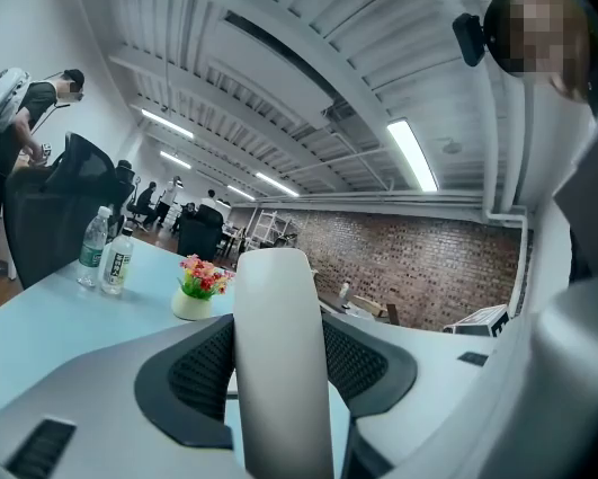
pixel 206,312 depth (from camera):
0.470 m
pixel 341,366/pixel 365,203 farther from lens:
pixel 365,203
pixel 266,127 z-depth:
2.573 m
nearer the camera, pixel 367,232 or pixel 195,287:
pixel 195,287
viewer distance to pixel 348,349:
0.069 m
